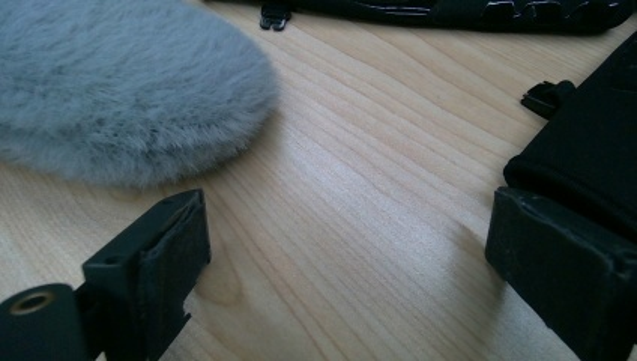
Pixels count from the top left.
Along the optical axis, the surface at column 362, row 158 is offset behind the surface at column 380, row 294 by 2.1 centimeters.
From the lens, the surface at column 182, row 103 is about 9.4 centimeters away.
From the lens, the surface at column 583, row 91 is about 11.1 centimeters away.
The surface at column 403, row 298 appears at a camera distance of 9.4 centimeters.
